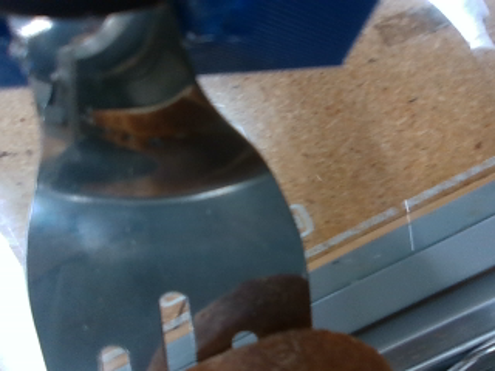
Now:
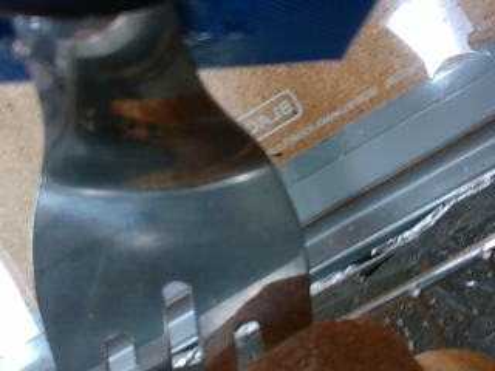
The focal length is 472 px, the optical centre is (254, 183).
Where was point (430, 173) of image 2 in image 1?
[452, 317]
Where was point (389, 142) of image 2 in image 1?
[407, 272]
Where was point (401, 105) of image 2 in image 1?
[422, 231]
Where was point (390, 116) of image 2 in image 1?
[409, 242]
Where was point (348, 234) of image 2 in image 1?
out of view
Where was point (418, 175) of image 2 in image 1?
[438, 316]
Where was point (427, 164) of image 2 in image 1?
[449, 303]
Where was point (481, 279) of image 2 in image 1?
out of view
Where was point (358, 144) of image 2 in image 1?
[372, 270]
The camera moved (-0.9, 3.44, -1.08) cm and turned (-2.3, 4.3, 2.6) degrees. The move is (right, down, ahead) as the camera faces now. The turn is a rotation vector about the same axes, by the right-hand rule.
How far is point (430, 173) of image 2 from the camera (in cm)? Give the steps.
In image 1: (452, 317)
Lens distortion: small
Without the rotation = (452, 317) rotated by (2.3, -4.3, -2.6) degrees = (415, 285)
Disparity in y = 285 − 173 = 112 px
Pixels from centre = 285 − 183 = 102 px
Depth = (focal length × move down − pixels from centre × move ahead) ÷ disparity = (472 × 3.44 − 102 × (-1.08)) ÷ 112 = (1623.68 − (-110.16)) ÷ 112 = 1733.84 ÷ 112 = 15.5 cm
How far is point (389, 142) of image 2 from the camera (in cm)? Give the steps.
In image 1: (407, 272)
Lens distortion: small
Without the rotation = (407, 272) rotated by (2.3, -4.3, -2.6) degrees = (371, 245)
Disparity in y = 245 − 142 = 103 px
Pixels from centre = 245 − 183 = 62 px
Depth = (focal length × move down − pixels from centre × move ahead) ÷ disparity = (472 × 3.44 − 62 × (-1.08)) ÷ 103 = (1623.68 − (-66.96)) ÷ 103 = 1690.64 ÷ 103 = 16.4 cm
